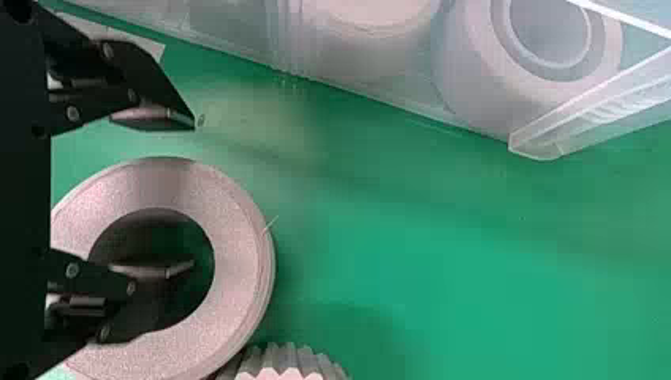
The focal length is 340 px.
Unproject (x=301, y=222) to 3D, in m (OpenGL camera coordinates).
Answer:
(-0.021, -0.017, -0.203)

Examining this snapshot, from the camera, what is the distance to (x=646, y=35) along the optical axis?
0.376 ft

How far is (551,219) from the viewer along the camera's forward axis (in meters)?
0.226

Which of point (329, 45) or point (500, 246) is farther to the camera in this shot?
point (500, 246)

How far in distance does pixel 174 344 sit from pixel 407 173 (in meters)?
0.155

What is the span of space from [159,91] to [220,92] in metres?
0.085

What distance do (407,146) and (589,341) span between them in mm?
168

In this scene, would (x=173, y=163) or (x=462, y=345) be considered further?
(x=462, y=345)

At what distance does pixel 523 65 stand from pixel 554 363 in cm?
17.8

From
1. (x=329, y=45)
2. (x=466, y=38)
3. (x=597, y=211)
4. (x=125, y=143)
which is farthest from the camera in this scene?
(x=597, y=211)

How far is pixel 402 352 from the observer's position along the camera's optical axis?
19.6 cm

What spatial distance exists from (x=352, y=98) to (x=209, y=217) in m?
0.123

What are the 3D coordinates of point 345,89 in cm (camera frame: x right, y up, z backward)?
(0.6, 6.6, -21.7)

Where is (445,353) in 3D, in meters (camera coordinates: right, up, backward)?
(0.064, -0.094, -0.199)

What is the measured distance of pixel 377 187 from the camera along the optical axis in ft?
0.700

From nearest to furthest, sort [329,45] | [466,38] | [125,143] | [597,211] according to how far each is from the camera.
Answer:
[466,38] < [329,45] < [125,143] < [597,211]

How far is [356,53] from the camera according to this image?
0.575 feet

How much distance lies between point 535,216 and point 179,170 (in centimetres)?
21.6

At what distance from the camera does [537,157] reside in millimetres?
219

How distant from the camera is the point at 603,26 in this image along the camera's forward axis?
0.379 ft

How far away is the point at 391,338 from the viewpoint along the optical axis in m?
0.197

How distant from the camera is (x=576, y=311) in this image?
216 mm
